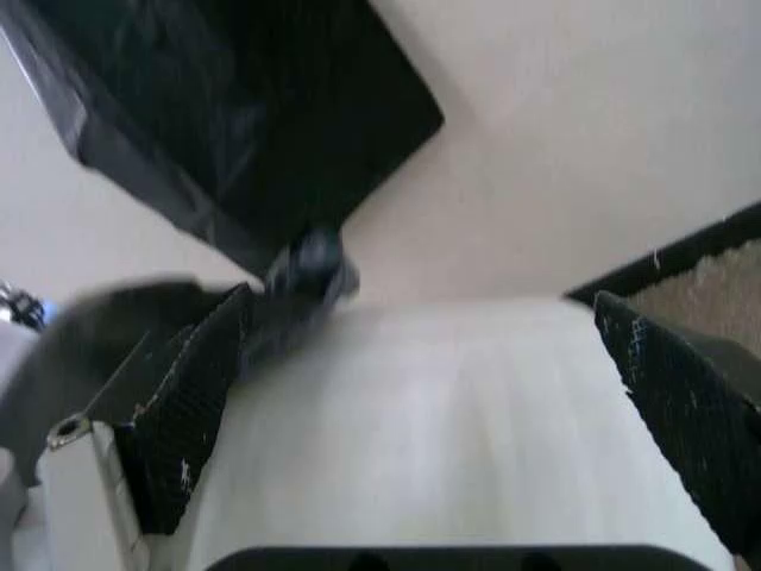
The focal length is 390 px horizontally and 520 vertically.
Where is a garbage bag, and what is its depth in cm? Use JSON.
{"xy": [252, 118], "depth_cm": 35.7}
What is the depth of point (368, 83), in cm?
33.9
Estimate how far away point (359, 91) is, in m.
0.344
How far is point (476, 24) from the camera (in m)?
0.337
